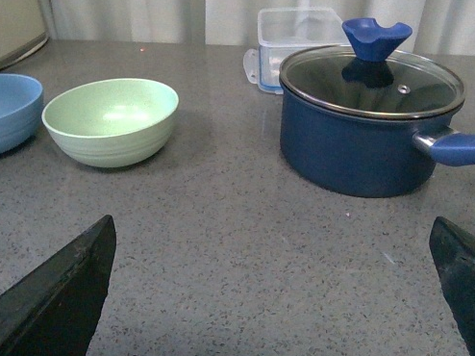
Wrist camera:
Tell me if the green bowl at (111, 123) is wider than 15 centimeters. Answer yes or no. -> no
